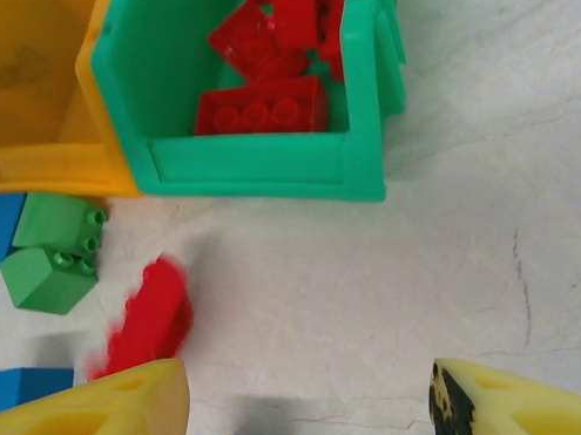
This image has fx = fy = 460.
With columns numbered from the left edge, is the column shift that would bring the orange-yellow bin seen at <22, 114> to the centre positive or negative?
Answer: positive
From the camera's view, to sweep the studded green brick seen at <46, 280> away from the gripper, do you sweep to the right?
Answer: no
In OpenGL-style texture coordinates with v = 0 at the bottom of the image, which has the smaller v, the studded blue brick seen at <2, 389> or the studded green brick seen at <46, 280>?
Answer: the studded blue brick
